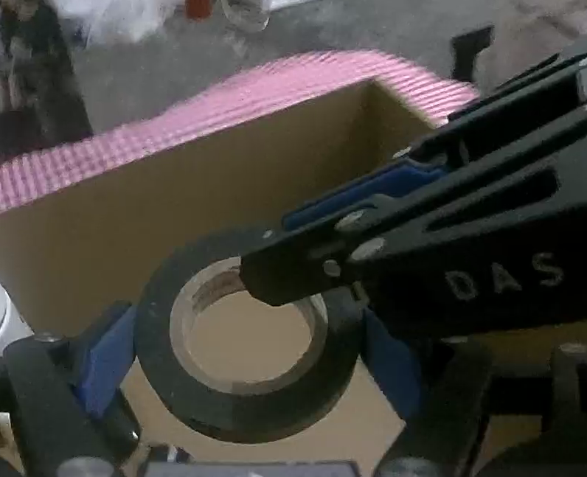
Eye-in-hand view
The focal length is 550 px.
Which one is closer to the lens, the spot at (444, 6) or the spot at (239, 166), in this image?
Going with the spot at (239, 166).
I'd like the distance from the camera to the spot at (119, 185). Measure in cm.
28 cm from the camera.
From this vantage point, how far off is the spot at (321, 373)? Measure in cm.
12 cm.
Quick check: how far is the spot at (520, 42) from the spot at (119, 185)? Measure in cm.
roughly 63 cm
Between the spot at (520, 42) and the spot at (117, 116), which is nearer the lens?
The spot at (520, 42), by the look of it.
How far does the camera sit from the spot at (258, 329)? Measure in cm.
The spot at (258, 329) sits about 32 cm away.
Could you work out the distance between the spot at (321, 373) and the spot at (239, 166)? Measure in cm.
The distance is about 21 cm.
